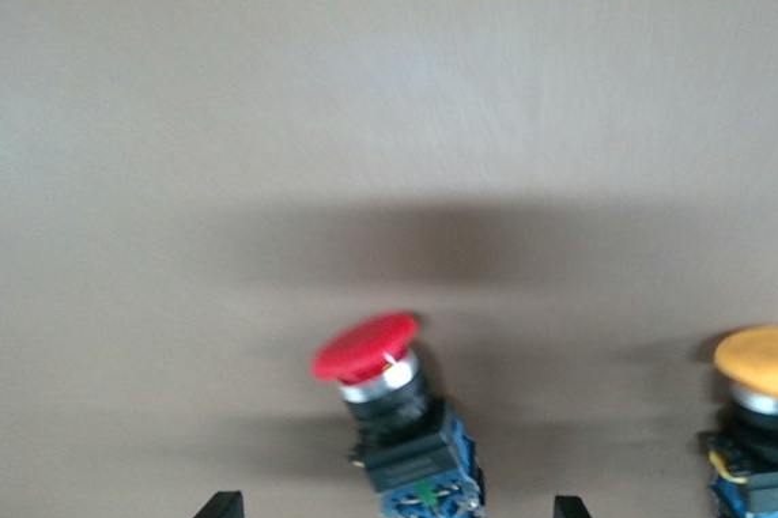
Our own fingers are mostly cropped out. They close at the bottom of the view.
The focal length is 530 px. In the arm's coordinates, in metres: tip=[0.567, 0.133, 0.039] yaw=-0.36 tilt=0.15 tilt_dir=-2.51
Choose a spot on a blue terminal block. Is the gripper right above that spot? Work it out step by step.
Blue terminal block: at (415, 454)
Spot straight below the gripper: (411, 476)
Gap right in the picture ≈ 0.001 m
Gap up in the picture ≈ 0.008 m
Picture right, in the arm's axes = (cos(yaw), sin(yaw)) = (cos(-0.36), sin(-0.36)) = (0.936, -0.352)
Picture up, in the arm's axes = (-sin(yaw), cos(yaw)) = (0.352, 0.936)
Move = gap right × picture right + gap up × picture up = 0.001 × (0.936, -0.352) + 0.008 × (0.352, 0.936) = (0.004, 0.007) m
Goal = tip + move = (0.567, 0.133) + (0.004, 0.007) = (0.571, 0.140) m
Length of the move = √(0.004² + 0.007²) = 0.008 m
Lined up (within 0.02 m)? 0.008 < 0.02, so yes
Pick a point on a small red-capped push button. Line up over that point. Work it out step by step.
Small red-capped push button: at (351, 359)
Spot straight below the gripper: (411, 476)
Gap right in the picture ≈ -0.018 m
Gap up in the picture ≈ 0.042 m
Picture right, in the arm's axes = (cos(yaw), sin(yaw)) = (cos(-0.36), sin(-0.36)) = (0.936, -0.352)
Picture up, in the arm's axes = (-sin(yaw), cos(yaw)) = (0.352, 0.936)
Move = gap right × picture right + gap up × picture up = -0.018 × (0.936, -0.352) + 0.042 × (0.352, 0.936) = (-0.002, 0.046) m
Goal = tip + move = (0.567, 0.133) + (-0.002, 0.046) = (0.565, 0.179) m
Length of the move = √((-0.002)² + 0.046²) = 0.046 m
Already lined up (within 0.02 m)? 0.046 ≥ 0.02, so no
